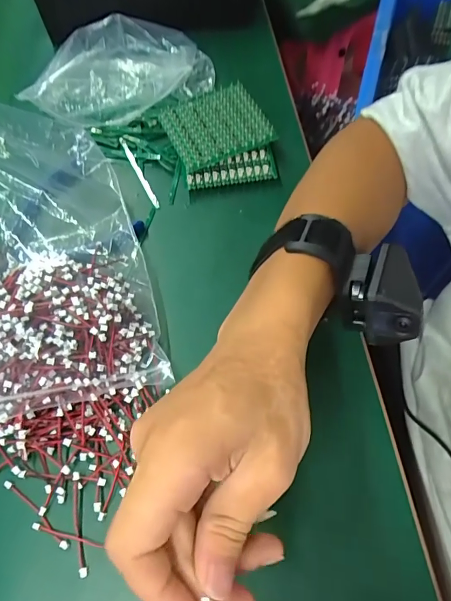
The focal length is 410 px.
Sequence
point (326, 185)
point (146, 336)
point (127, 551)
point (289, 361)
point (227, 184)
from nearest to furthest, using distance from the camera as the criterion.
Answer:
point (127, 551)
point (289, 361)
point (146, 336)
point (326, 185)
point (227, 184)

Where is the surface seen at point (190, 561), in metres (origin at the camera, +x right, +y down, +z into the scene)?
(-0.014, 0.103, 0.162)

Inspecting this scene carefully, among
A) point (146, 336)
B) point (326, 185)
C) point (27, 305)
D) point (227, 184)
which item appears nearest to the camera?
point (27, 305)

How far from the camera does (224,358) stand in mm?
187

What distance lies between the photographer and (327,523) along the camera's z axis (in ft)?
0.797

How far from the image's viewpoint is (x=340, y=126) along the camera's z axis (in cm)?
88.5

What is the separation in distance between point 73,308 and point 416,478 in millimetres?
333

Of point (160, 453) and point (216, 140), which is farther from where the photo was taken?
point (216, 140)

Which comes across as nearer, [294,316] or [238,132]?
[294,316]

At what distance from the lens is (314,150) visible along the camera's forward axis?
0.824m

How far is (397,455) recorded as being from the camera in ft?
0.830

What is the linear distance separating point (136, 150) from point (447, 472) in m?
0.406

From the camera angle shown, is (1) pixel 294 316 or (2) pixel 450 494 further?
(2) pixel 450 494

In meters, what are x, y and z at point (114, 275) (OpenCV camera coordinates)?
(-0.088, -0.020, 0.327)

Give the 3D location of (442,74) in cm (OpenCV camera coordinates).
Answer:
(14.8, -15.4, 28.1)

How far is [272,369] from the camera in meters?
0.182

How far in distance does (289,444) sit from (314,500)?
10.2 centimetres

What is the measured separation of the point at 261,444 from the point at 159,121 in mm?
335

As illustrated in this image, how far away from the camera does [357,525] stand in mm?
240

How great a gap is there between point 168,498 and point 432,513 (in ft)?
1.034

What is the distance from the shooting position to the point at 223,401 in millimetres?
164

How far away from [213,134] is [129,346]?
0.212 meters

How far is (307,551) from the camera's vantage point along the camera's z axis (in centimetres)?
24.2
